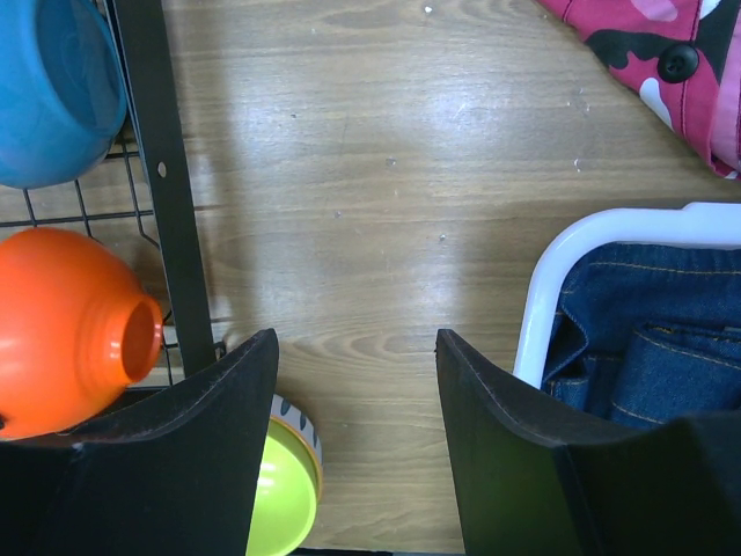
> how far ahead of the gripper tips is the pink garment located at (669, 49) along its axis
Options: 0.780 m | 0.160 m | 0.460 m | 0.271 m
0.160 m
> Tell the distance of the fingers tips to the blue bowl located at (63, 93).
Options: 0.409 m | 0.186 m
0.186 m
> My fingers vs the pink garment located at (669, 49): how far apart, left to right?
Options: left: 0.161 m | right: 0.161 m
right: 0.161 m
